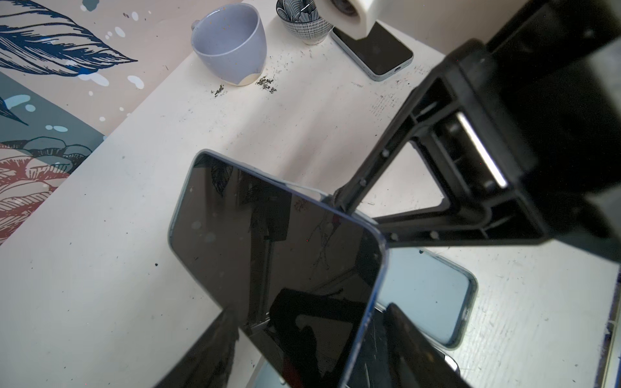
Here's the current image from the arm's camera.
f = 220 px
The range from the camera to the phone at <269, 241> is 11.4 cm.
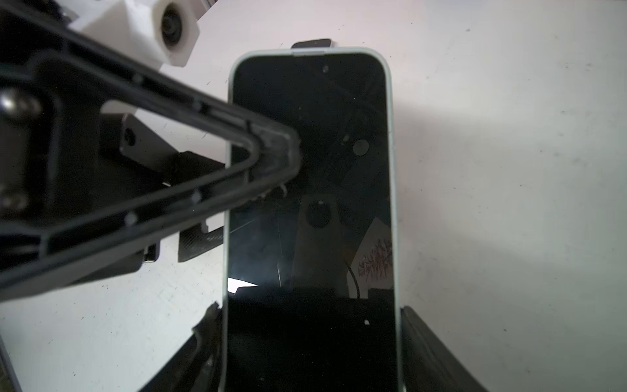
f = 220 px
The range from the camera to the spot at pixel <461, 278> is 18.8 cm.
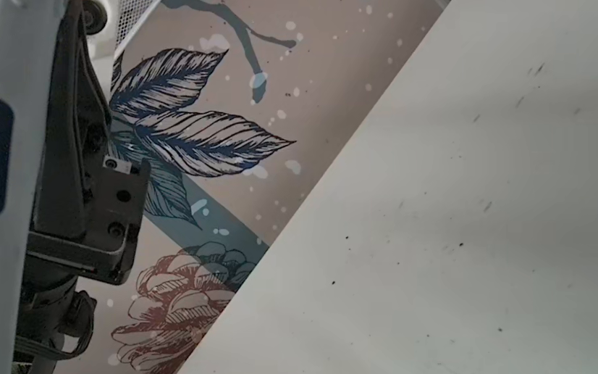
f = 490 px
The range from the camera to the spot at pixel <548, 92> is 51.7 cm.
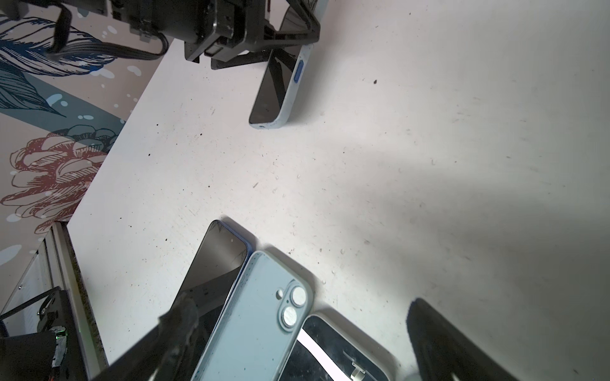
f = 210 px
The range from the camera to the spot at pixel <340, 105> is 22.5 cm.
